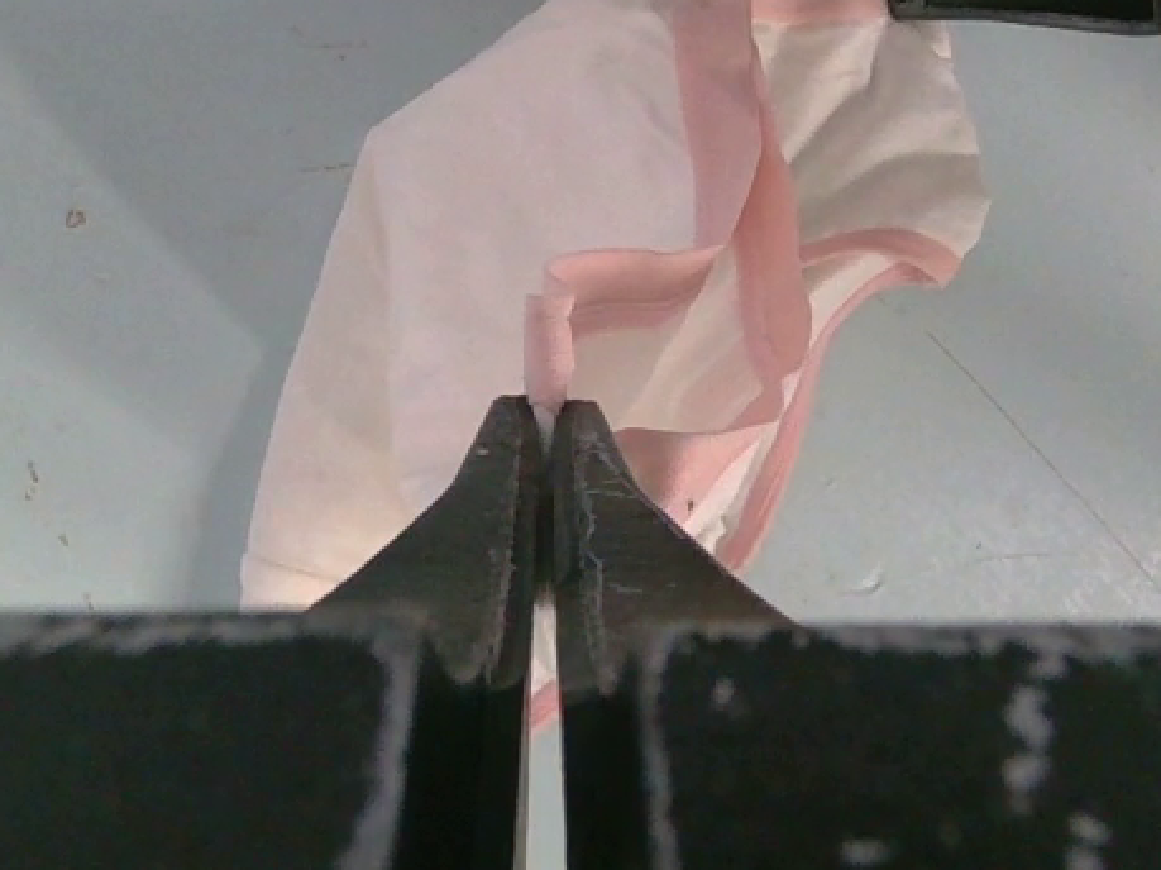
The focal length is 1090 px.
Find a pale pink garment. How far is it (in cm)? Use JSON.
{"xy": [686, 170], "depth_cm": 21.6}
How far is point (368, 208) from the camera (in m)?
0.256
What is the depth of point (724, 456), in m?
0.163
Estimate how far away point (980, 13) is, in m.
0.276
